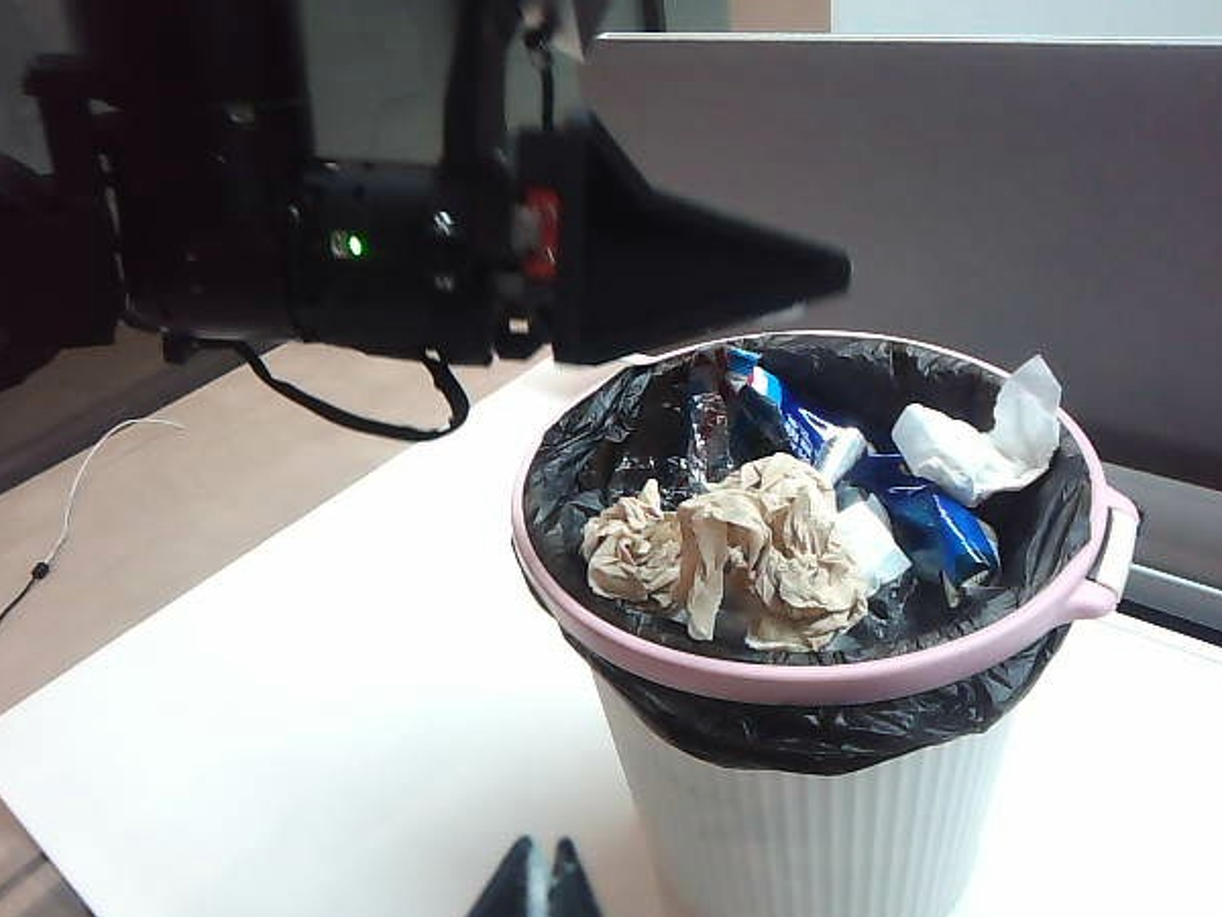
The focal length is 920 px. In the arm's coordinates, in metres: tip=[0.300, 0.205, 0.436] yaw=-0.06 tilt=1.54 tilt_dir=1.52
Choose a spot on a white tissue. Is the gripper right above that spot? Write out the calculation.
White tissue: pixel (970, 445)
Where the gripper would land: below the picture
Gap right in the picture ≈ 0.127 m
Gap up in the picture ≈ 0.286 m
Picture right, in the arm's axes = (cos(yaw), sin(yaw)) = (cos(-0.06), sin(-0.06)) = (0.998, -0.060)
Picture up, in the arm's axes = (-sin(yaw), cos(yaw)) = (0.060, 0.998)
Move = gap right * picture right + gap up * picture up = 0.127 * (0.998, -0.060) + 0.286 * (0.060, 0.998) = (0.144, 0.278) m
Goal = tip + move = (0.300, 0.205) + (0.144, 0.278) = (0.444, 0.483) m
Distance to move = sqrt(0.144^2 + 0.278^2) = 0.313 m
Lined up (within 0.02 m)? 0.313 >= 0.02, so no
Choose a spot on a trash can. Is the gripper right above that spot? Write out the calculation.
Trash can: pixel (838, 836)
Where the gripper would land: below the picture
Gap right in the picture ≈ 0.048 m
Gap up in the picture ≈ 0.186 m
Picture right, in the arm's axes = (cos(yaw), sin(yaw)) = (cos(-0.06), sin(-0.06)) = (0.998, -0.060)
Picture up, in the arm's axes = (-sin(yaw), cos(yaw)) = (0.060, 0.998)
Move = gap right * picture right + gap up * picture up = 0.048 * (0.998, -0.060) + 0.186 * (0.060, 0.998) = (0.059, 0.183) m
Goal = tip + move = (0.300, 0.205) + (0.059, 0.183) = (0.359, 0.388) m
Distance to move = sqrt(0.059^2 + 0.183^2) = 0.192 m
Lined up (within 0.02 m)? 0.192 >= 0.02, so no
